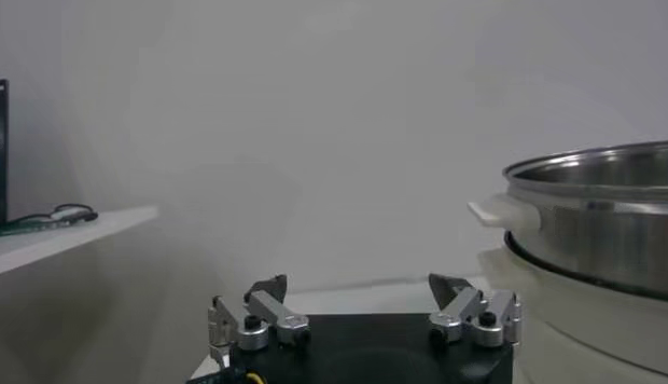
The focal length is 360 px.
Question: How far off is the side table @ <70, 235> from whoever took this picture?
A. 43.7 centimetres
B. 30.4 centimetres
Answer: A.

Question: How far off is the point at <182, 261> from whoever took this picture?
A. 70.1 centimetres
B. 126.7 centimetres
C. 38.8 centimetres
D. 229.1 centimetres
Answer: A.

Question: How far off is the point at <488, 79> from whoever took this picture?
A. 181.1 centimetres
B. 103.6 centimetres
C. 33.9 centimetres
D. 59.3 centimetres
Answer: D.

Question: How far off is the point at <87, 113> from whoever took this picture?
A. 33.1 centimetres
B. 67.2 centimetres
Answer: B.

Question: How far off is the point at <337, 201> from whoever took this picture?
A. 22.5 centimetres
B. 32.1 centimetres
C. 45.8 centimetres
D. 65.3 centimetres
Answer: D.

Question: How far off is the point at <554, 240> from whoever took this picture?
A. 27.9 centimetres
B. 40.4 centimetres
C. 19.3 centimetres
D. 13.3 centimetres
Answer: A.

